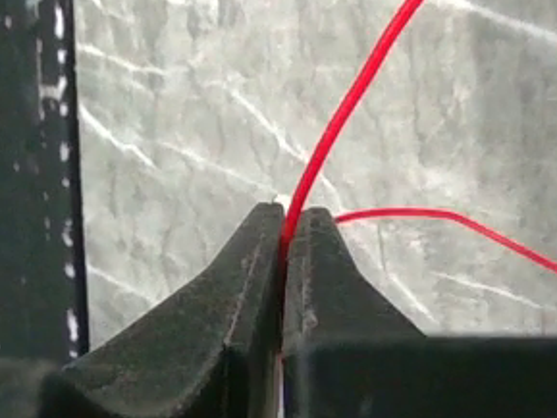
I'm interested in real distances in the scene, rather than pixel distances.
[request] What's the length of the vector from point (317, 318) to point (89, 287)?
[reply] ~8.3 in
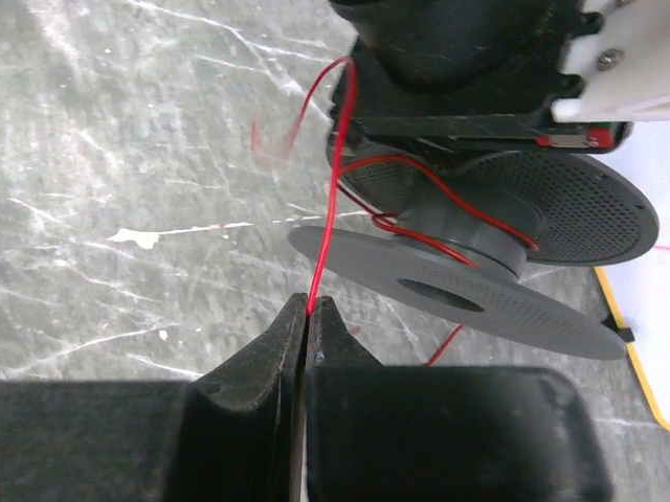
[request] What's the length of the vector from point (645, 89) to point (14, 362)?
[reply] ~17.1 in
